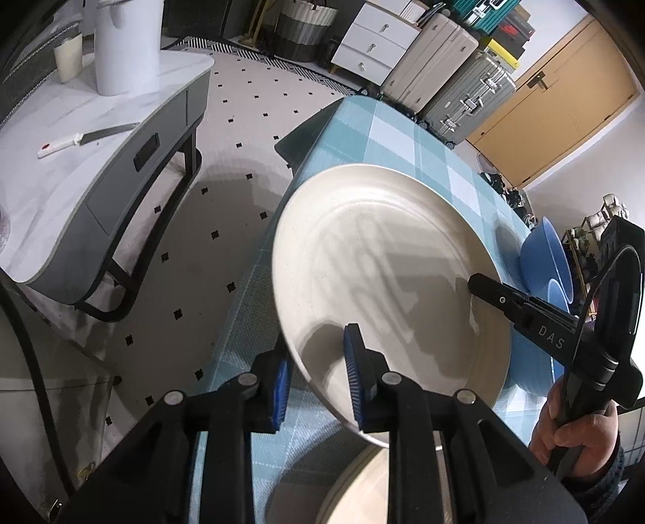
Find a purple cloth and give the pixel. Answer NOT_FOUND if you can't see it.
NOT_FOUND
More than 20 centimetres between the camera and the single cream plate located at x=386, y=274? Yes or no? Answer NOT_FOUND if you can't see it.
No
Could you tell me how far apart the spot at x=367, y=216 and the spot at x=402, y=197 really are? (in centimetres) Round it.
4
